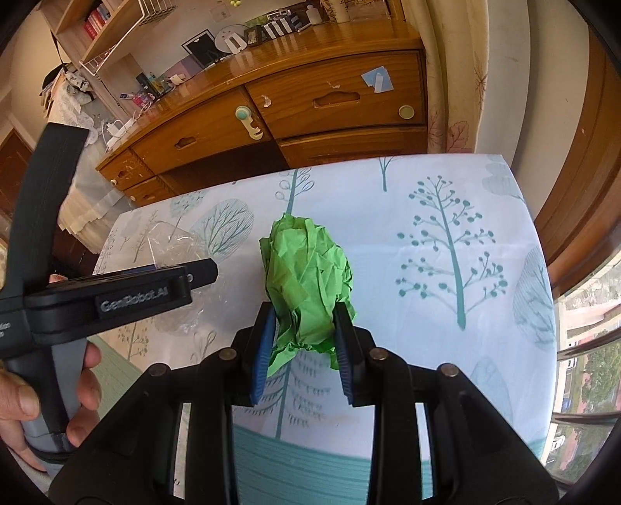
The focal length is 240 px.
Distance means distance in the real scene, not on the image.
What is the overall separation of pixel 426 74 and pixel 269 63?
283 millimetres

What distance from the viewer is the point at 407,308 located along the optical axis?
145 millimetres

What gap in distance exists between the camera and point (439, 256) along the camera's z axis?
0.153 m

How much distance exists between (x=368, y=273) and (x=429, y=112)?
0.352 metres

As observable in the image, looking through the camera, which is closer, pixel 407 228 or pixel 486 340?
pixel 486 340

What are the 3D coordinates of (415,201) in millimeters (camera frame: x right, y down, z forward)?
(95, -35, 183)

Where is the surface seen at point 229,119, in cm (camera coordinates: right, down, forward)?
(-16.6, -28.1, 46.9)

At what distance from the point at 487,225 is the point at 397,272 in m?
0.089

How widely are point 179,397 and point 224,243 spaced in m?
0.187

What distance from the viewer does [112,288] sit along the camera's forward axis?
7.3 cm

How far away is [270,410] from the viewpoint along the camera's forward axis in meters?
0.137

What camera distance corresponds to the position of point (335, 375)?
0.138m

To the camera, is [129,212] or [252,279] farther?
[129,212]

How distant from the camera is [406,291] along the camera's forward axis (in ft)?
0.493

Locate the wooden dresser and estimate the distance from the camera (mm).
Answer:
(318, 101), 395 mm

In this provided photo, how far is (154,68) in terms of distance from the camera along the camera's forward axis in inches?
28.67

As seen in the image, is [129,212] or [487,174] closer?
[487,174]

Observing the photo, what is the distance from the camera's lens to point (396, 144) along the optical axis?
429mm
